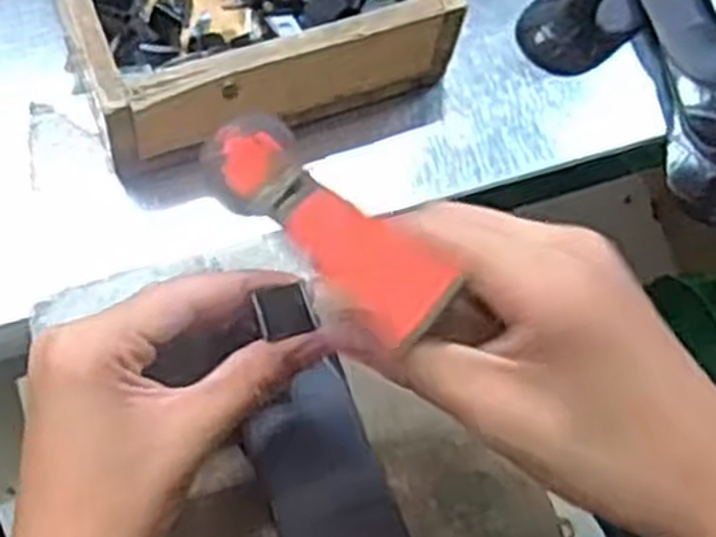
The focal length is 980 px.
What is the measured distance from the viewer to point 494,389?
30.6 centimetres

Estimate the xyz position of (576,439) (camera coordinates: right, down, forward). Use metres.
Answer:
(0.062, 0.049, 0.301)

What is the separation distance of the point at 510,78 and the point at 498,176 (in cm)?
5.5

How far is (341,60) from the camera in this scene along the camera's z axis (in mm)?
461

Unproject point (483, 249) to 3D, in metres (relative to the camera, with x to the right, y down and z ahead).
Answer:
(0.037, -0.006, 0.304)

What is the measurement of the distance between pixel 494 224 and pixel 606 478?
0.080 m

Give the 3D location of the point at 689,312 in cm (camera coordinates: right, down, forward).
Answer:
(22.9, 2.8, 72.8)

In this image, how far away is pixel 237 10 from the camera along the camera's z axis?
0.502 meters

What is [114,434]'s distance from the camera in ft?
1.059

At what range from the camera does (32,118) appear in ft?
1.569

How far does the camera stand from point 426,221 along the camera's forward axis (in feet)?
1.052

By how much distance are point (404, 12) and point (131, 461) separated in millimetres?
246

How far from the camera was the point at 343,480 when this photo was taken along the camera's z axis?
392 mm

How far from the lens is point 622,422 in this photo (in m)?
0.297

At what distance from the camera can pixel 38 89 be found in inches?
19.09
